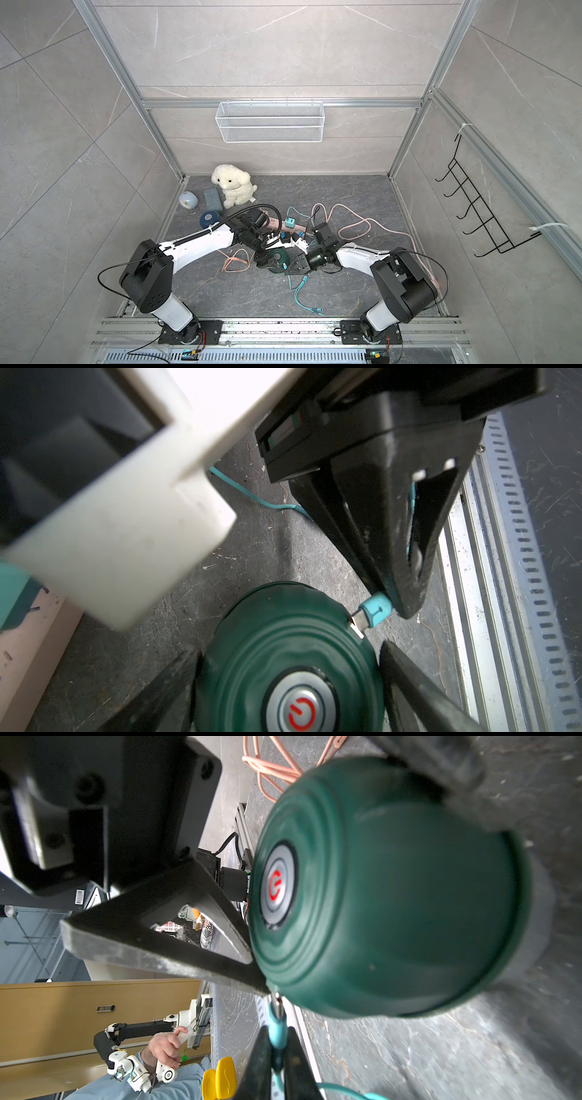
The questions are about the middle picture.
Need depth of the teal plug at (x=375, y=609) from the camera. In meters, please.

0.091 m.

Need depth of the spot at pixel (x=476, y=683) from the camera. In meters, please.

0.197 m.

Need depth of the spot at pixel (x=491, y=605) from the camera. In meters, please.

0.217 m.

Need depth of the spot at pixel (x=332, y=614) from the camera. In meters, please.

0.085 m.

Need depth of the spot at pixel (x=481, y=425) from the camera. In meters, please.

0.073 m.

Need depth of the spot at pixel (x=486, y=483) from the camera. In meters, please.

0.248 m.

